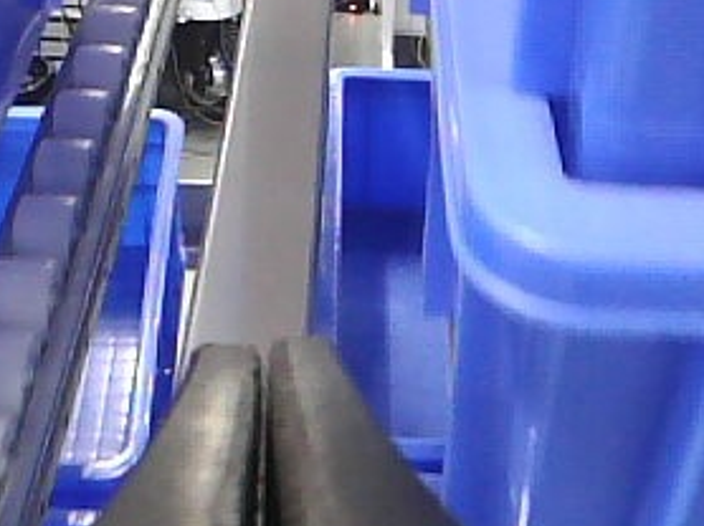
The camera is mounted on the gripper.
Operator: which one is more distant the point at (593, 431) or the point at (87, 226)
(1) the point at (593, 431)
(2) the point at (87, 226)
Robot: (2) the point at (87, 226)
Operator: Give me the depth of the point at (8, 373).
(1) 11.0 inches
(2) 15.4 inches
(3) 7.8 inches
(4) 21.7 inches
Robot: (2) 15.4 inches
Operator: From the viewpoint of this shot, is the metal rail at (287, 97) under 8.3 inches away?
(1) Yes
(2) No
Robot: (2) No
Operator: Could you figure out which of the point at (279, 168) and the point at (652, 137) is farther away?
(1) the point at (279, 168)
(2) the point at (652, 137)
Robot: (1) the point at (279, 168)
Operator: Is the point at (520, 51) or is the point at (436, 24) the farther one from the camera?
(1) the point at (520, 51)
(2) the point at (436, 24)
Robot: (2) the point at (436, 24)
